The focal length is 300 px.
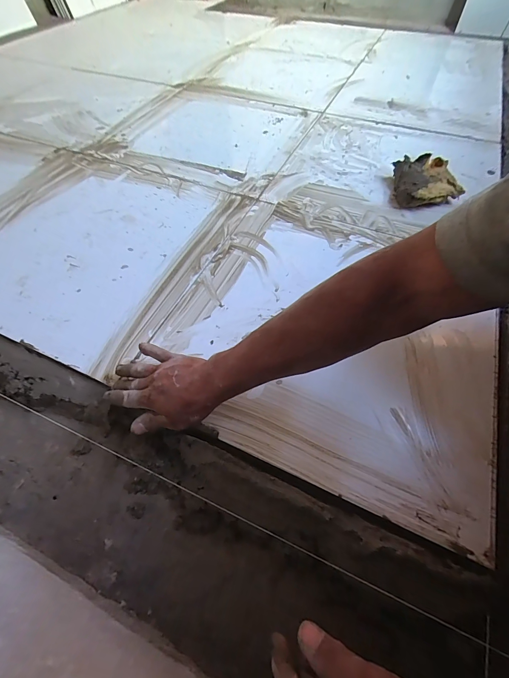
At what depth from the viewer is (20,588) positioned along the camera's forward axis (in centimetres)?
25.2

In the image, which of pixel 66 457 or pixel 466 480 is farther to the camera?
pixel 66 457

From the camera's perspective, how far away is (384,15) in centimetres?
159.1

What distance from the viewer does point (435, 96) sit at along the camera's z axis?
95.5 centimetres

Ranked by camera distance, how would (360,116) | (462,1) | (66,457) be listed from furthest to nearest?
1. (462,1)
2. (360,116)
3. (66,457)

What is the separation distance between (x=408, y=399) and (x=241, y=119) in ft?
3.08

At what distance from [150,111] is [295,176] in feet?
1.99

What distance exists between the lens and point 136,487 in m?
0.39

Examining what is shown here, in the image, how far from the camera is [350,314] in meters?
0.27

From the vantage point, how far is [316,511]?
1.114 feet

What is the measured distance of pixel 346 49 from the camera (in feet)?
4.20

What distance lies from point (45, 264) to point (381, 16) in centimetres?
219.0

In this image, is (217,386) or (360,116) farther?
(360,116)

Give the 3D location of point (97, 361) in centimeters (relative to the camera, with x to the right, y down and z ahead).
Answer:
(-23.8, 3.4, 45.2)

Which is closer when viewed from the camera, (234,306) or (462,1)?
(234,306)

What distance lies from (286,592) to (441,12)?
2425 millimetres

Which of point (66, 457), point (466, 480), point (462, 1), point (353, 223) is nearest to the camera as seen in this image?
point (466, 480)

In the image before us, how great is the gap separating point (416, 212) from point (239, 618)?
0.76 m

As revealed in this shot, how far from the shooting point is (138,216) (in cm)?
64.1

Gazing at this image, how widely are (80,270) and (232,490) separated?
47.1cm

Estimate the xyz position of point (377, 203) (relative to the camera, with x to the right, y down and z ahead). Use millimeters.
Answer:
(275, -304, 669)

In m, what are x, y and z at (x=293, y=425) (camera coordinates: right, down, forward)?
(0.051, 0.115, 0.396)

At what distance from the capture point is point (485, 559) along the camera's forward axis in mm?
320
